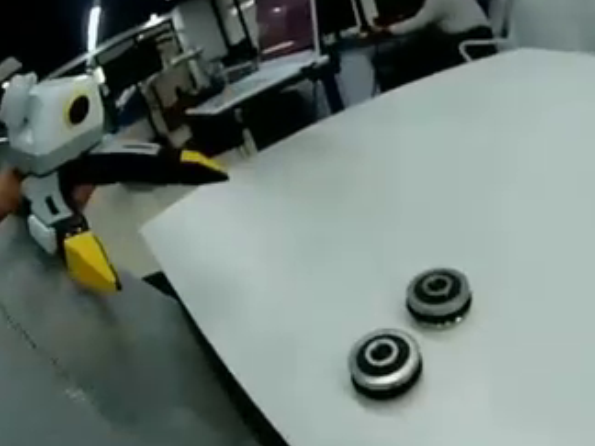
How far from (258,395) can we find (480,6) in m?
2.38

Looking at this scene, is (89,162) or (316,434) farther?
(89,162)

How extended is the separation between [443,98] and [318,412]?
584mm

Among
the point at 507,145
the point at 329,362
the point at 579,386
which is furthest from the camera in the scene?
the point at 507,145

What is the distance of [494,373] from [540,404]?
0.03 m

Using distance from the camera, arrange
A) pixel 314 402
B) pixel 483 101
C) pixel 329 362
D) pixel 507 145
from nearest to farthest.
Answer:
pixel 314 402, pixel 329 362, pixel 507 145, pixel 483 101

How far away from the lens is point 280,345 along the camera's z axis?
26.4 cm

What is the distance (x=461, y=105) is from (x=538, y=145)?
0.21m

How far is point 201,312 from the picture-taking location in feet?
1.09

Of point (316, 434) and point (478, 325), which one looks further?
point (478, 325)

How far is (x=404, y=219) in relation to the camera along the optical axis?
34.1 cm

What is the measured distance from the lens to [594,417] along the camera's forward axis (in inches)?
5.25

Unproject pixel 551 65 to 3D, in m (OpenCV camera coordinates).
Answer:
(0.547, -0.390, 0.698)

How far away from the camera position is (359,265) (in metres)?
0.31

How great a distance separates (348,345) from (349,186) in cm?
23.0

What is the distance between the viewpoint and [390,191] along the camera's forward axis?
0.39 metres

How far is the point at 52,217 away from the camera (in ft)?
0.77

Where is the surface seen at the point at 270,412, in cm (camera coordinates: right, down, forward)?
(-2.0, 11.3, 21.7)

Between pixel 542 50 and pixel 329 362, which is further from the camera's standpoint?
pixel 542 50

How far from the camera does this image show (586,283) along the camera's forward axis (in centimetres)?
20.5

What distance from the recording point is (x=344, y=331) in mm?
253

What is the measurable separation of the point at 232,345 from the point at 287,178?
280 mm

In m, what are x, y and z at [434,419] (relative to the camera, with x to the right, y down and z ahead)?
(0.069, 0.102, 0.174)
